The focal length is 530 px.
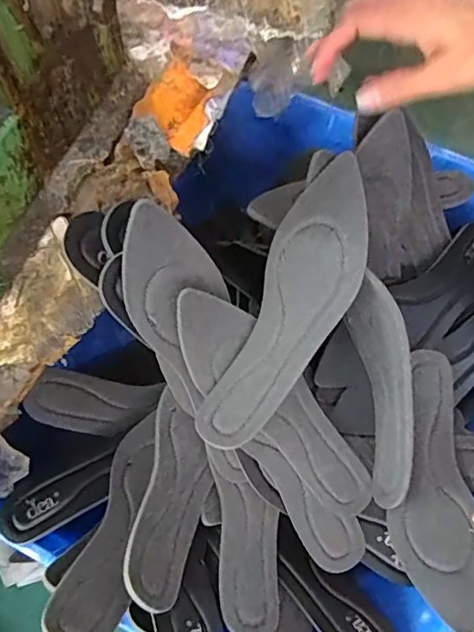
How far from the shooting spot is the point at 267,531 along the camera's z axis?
1.493 feet

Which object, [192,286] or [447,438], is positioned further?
[447,438]

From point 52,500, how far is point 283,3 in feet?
1.292

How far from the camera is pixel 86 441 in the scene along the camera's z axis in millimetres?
491

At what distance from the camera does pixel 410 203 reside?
52.4 centimetres

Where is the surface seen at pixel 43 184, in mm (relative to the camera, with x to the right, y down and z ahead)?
(-155, -96, 447)

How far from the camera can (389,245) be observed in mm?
524

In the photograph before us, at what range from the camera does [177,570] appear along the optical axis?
38.8 cm

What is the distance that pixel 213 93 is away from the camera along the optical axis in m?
0.499

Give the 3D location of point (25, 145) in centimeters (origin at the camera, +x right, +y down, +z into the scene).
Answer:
(-15.3, -11.5, 41.2)

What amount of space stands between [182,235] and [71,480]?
0.781 feet

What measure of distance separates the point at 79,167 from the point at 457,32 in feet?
0.960

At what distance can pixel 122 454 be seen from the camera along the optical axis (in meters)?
0.471

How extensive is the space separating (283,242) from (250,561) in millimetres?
278

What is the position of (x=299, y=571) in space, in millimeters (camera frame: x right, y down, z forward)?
(59, 241, 451)

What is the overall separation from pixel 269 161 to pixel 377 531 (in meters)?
0.465

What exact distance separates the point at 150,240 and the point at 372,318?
19.1 cm

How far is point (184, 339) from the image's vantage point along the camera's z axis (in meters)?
0.423

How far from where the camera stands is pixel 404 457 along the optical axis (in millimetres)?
427
